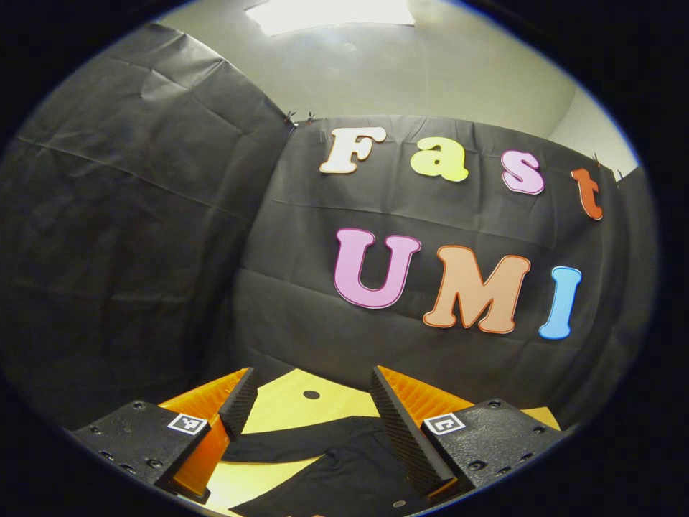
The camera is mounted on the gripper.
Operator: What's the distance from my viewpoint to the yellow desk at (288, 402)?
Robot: Approx. 0.505 meters
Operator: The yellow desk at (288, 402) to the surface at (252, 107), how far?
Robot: Approx. 1.279 meters
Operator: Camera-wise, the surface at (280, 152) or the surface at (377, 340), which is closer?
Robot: The surface at (377, 340)
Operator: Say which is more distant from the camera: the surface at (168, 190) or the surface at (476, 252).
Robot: The surface at (476, 252)
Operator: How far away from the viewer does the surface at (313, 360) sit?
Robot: Approx. 0.813 meters
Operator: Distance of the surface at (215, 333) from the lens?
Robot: Approx. 0.845 meters
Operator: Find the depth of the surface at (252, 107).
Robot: Approx. 0.738 meters
